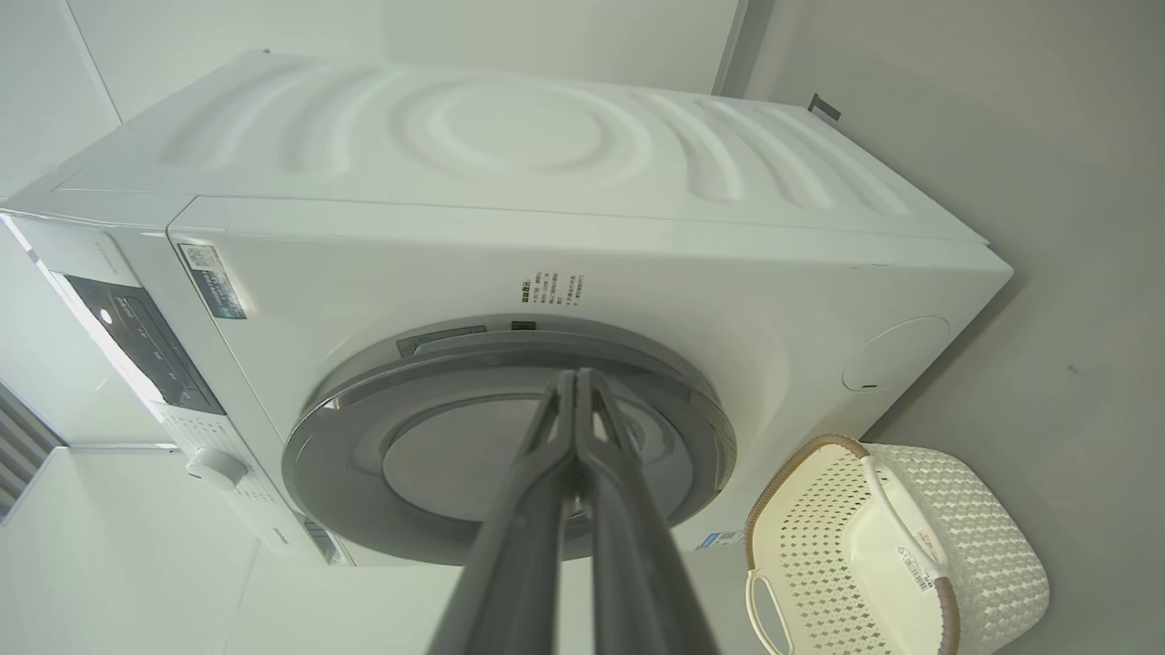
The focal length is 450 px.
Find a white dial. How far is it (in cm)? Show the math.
Location: (217, 468)
Edge pixels: (191, 455), (241, 479)
Size in pixels = √((241 - 191)² + (479 - 455)²) = 55 px
Physical size ≈ 5.2 cm
Distance = focal length × physical size / size in pixels = 450 × 5.2 / 55 = 42.5 cm
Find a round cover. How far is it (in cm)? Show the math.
Location: (895, 354)
Edge pixels: (857, 391), (940, 318)
Size in pixels = √((940 - 857)² + (391 - 318)²) = 111 px
Physical size ≈ 11.0 cm
Distance = focal length × physical size / size in pixels = 450 × 11.0 / 111 = 44.6 cm
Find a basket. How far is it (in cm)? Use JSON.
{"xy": [982, 537], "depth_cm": 37.5}
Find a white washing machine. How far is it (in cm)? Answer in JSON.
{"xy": [547, 154], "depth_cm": 42.9}
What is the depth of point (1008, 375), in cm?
42.3
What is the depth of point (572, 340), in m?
0.343
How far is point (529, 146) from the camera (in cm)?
43.2
